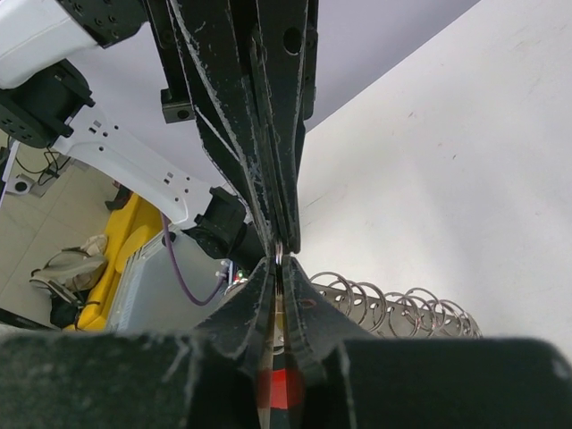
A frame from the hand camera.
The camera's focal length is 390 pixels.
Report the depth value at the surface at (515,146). 42.6 cm.
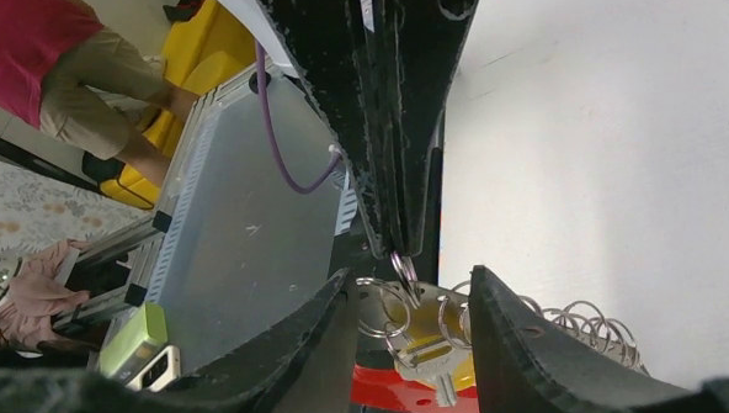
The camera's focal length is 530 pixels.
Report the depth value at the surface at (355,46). 10.8 cm.
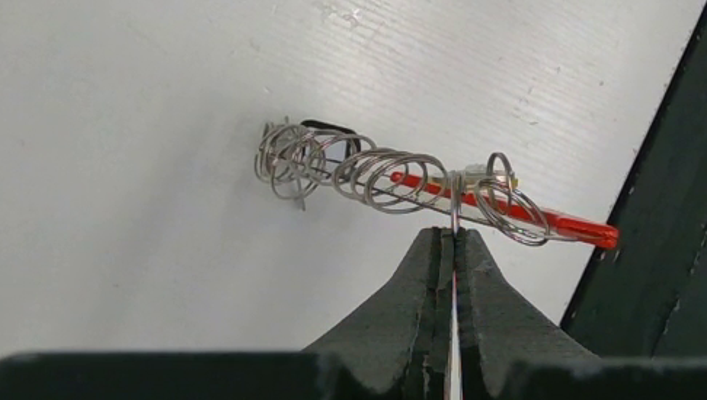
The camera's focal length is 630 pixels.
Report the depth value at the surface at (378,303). 9.9 cm.
